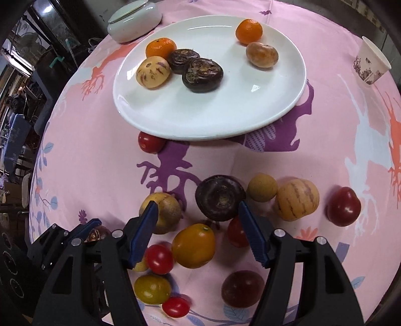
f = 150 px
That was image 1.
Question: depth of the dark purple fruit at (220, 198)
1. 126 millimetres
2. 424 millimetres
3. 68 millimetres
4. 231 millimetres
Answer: 1

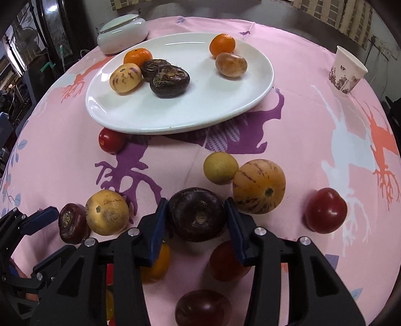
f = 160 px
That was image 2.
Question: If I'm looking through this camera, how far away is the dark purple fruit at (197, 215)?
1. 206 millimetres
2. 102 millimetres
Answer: 2

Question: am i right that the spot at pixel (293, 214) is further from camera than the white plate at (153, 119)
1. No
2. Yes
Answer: 1

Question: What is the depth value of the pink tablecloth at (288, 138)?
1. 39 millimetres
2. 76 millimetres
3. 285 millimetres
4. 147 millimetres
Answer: 4

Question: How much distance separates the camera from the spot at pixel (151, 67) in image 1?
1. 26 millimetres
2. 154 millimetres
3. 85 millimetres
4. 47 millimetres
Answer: 2

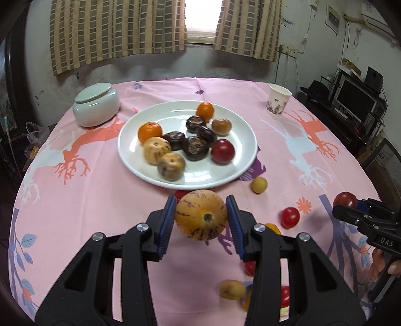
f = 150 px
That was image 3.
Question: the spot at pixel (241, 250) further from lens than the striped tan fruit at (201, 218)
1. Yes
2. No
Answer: 2

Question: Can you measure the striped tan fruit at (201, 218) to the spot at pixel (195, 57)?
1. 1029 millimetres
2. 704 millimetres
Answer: 1

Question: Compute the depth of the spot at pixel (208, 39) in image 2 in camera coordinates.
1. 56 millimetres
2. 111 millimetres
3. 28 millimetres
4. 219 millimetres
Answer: 4

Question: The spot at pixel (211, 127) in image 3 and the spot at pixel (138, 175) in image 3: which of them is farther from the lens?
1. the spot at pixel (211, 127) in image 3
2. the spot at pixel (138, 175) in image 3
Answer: 1

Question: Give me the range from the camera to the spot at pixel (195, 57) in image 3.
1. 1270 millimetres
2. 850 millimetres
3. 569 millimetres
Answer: 2

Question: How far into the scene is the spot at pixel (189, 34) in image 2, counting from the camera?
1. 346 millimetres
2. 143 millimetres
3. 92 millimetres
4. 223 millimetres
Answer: 4

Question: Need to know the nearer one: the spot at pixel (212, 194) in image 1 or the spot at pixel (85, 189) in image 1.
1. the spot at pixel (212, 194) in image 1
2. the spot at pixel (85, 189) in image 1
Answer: 1

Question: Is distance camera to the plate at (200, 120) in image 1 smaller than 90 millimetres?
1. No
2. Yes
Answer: 1

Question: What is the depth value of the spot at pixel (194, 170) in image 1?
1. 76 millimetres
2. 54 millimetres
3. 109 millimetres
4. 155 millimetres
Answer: 4

